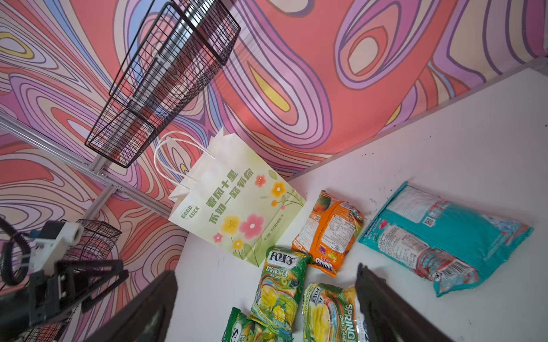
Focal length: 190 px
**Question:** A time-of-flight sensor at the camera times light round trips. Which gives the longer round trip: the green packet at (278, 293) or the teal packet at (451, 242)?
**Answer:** The green packet

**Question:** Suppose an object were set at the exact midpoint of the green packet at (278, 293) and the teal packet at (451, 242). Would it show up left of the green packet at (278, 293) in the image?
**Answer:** No

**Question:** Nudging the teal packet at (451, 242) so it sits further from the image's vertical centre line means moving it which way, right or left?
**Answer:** Right

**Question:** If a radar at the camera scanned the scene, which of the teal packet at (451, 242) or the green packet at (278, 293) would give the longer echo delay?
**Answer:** The green packet

